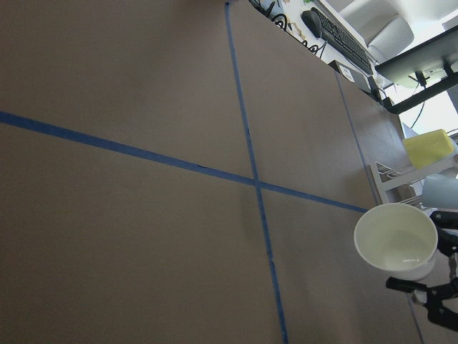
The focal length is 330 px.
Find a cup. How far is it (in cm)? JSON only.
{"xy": [395, 236], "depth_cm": 39.7}
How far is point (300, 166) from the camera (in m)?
0.555
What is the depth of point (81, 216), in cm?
27.2
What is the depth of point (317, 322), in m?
0.427
